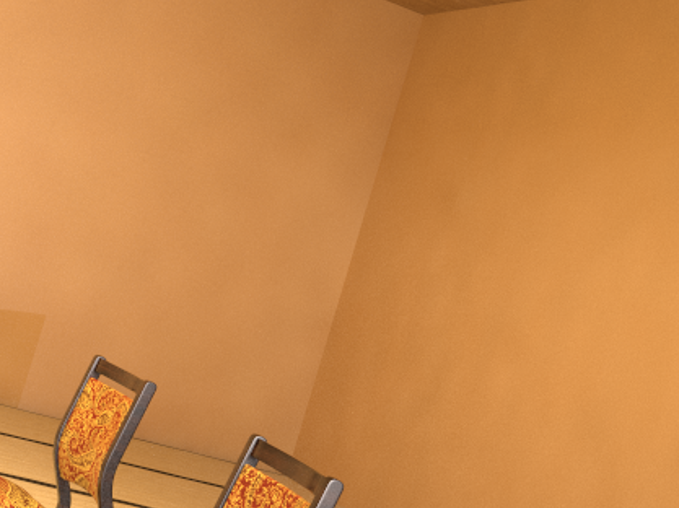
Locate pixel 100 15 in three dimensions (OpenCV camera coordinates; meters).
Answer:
(-1.15, -1.14, 6.89)

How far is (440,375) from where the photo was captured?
21.4 feet

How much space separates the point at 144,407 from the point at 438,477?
2.85 meters

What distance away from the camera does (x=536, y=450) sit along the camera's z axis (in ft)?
18.9

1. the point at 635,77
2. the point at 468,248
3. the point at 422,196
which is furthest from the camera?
the point at 422,196

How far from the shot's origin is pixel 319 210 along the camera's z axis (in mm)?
7484

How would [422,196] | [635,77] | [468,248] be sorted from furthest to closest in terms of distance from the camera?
[422,196] → [468,248] → [635,77]

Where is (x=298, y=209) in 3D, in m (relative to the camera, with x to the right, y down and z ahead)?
(-0.21, -0.23, 7.43)

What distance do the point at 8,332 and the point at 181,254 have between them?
3.12 feet

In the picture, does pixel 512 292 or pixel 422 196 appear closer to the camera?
pixel 512 292

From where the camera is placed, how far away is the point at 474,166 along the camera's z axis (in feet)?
22.2

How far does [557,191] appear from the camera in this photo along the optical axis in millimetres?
6145

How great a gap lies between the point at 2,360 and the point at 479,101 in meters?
2.57

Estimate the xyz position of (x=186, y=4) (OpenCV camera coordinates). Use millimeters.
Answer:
(-750, -1220, 7076)

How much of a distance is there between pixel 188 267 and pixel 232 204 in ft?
1.29

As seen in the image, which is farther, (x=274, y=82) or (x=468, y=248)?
(x=274, y=82)

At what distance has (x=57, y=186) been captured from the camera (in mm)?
6864

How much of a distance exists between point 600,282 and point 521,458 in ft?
2.50

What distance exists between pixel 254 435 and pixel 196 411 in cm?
426

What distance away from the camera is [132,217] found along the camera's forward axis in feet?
23.1

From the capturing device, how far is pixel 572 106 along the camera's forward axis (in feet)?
20.4

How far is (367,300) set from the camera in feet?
24.0

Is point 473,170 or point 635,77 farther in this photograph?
point 473,170
